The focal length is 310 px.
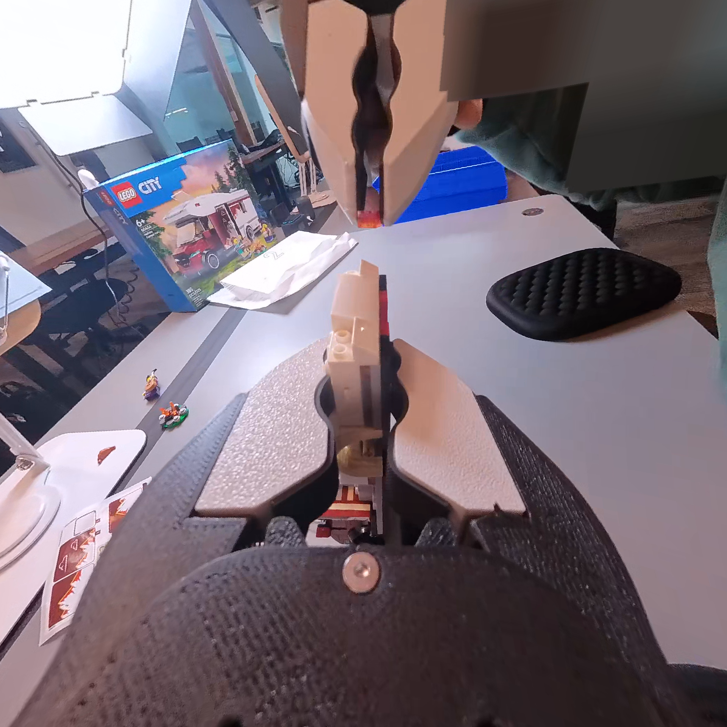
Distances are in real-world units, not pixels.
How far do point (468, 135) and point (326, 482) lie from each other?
0.290 m

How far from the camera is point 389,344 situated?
0.118m

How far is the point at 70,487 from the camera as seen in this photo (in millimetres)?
319

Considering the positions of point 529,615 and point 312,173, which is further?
point 312,173

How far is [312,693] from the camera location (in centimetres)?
3.8

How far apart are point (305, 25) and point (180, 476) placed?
181mm

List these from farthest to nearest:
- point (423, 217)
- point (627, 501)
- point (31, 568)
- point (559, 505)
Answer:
1. point (423, 217)
2. point (31, 568)
3. point (627, 501)
4. point (559, 505)

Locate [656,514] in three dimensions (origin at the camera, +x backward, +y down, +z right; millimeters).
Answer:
(-192, 95, 184)

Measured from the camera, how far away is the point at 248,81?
16.046 ft

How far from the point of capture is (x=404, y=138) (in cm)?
11.8

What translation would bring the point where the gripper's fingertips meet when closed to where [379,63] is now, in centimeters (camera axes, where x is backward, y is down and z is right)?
(-0.6, -13.9, 0.8)

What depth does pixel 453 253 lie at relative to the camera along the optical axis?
0.513 m

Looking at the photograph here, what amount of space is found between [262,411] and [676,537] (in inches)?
9.92

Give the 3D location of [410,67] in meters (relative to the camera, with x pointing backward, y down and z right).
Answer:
(-0.119, -0.115, 0.018)

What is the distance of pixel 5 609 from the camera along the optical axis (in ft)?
0.788

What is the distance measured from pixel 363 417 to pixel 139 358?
544 millimetres

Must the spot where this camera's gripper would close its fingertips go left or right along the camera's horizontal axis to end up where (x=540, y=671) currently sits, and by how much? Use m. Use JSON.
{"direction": "right", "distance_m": 0.024}

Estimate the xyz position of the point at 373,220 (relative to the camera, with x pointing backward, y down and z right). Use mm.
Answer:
(-130, -61, 4)

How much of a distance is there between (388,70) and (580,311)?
281 millimetres

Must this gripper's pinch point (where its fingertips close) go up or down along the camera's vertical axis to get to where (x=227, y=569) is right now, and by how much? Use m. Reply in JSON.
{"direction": "down", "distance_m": 0.043}

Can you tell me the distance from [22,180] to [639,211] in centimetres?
610.4

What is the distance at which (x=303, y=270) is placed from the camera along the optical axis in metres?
0.549

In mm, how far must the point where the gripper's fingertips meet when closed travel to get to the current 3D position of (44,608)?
328

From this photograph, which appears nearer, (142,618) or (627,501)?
(142,618)

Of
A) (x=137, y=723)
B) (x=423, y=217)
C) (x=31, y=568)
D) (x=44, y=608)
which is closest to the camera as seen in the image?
(x=137, y=723)

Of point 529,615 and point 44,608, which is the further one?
point 44,608

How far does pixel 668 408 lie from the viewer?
23.9cm
